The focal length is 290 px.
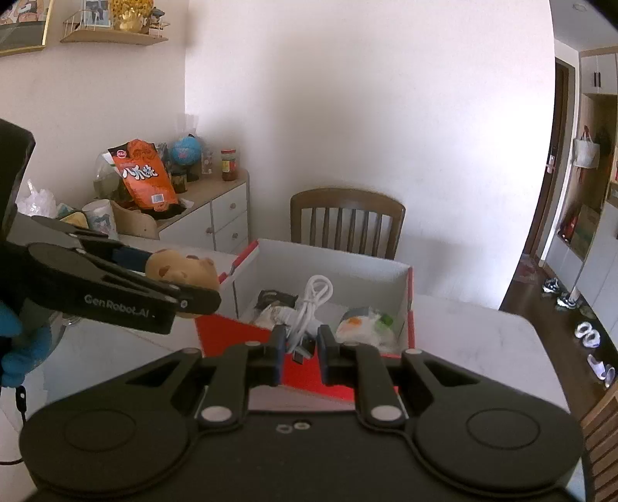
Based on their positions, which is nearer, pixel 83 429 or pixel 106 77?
pixel 83 429

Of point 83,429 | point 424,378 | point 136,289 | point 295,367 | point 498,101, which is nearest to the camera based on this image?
point 83,429

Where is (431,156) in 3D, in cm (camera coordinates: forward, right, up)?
(97.6, 49.4, 41.9)

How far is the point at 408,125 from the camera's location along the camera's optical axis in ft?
3.108

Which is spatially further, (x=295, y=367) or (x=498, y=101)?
(x=498, y=101)

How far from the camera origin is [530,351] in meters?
0.404

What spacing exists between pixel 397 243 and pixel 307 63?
2.760 feet

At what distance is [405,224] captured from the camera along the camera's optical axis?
1.140m

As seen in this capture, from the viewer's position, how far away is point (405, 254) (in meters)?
1.203

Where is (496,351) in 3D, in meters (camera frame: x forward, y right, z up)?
(0.415, 0.347, -0.156)

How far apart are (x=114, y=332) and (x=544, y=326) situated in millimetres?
2407

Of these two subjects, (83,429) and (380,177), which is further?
(380,177)

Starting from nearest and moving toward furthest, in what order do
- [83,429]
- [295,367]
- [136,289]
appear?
[83,429] < [136,289] < [295,367]

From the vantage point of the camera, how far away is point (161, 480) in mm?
35

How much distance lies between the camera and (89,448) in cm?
3.6

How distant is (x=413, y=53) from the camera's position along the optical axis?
2.599ft

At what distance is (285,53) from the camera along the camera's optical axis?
92.1cm

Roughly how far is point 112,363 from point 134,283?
0.360 metres

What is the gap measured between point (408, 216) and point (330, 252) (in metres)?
0.768

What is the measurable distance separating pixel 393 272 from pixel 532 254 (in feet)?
9.739

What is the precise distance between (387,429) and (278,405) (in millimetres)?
331

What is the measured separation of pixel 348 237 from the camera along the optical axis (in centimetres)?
119.0

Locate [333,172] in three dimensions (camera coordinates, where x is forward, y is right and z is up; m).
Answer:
(1.129, 0.124, 0.380)
